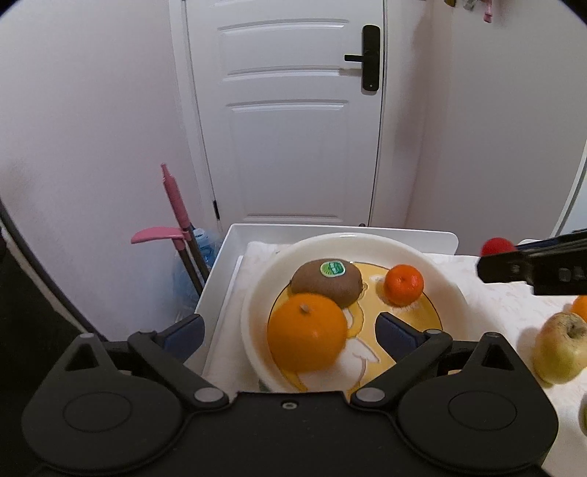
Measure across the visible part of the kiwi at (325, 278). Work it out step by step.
True span ≈ 6.0 cm
Edges: (297, 270), (361, 290)
Span in the image = √((361 - 297)² + (290 - 270)²) = 67 px
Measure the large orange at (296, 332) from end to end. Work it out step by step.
True span ≈ 5.7 cm
Edges: (267, 332), (346, 332)
Span in the image = 346 - 267 = 79 px
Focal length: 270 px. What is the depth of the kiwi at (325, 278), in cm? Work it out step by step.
Depth = focal length · true span / span in the image = 270 · 6.0 / 67 = 24.2 cm
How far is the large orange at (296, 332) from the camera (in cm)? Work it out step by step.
Depth = focal length · true span / span in the image = 270 · 5.7 / 79 = 19.5 cm
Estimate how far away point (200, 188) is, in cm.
122.9
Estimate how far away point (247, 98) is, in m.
0.95
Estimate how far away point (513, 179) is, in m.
0.45
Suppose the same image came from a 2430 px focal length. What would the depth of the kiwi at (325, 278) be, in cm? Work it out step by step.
Depth = focal length · true span / span in the image = 2430 · 6.0 / 67 = 217.6 cm
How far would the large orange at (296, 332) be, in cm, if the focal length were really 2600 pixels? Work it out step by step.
Depth = focal length · true span / span in the image = 2600 · 5.7 / 79 = 187.6 cm
